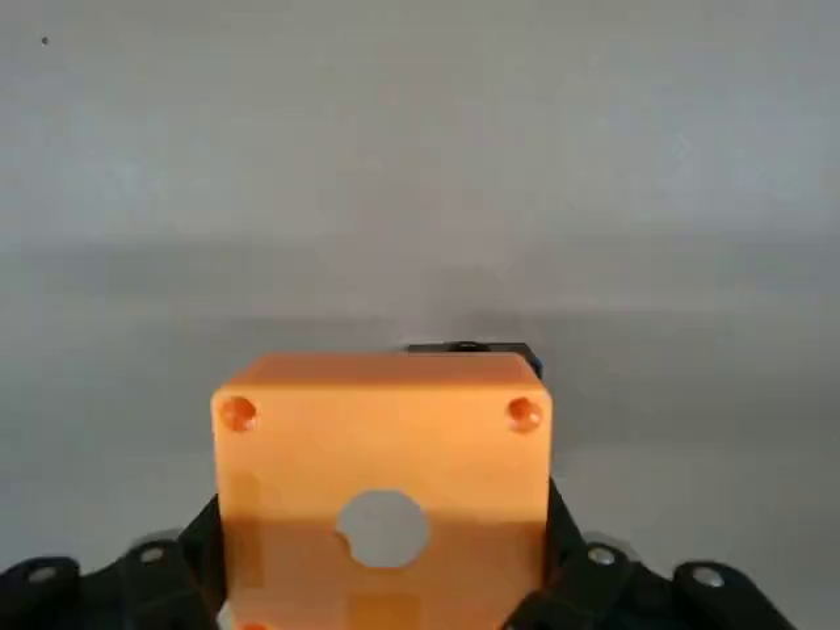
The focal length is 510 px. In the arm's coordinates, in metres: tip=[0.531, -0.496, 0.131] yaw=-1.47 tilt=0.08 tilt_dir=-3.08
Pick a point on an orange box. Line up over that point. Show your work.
Orange box: pixel (313, 429)
Going straight down, the gripper lands at: (395, 487)
Error right in the picture ≈ -0.016 m
Error up in the picture ≈ 0.034 m
Picture right, in the arm's axes = (cos(yaw), sin(yaw)) = (cos(-1.47), sin(-1.47)) = (0.101, -0.995)
Picture up, in the arm's axes = (-sin(yaw), cos(yaw)) = (0.995, 0.101)
Move = error right × picture right + error up × picture up = -0.016 × (0.101, -0.995) + 0.034 × (0.995, 0.101) = (0.032, 0.019) m
New position = tip + move = (0.531, -0.496) + (0.032, 0.019) = (0.563, -0.477) m
Length of the move = √(0.032² + 0.019²) = 0.037 m
Lined up already (within 0.02 m)? 0.037 ≥ 0.02, so no
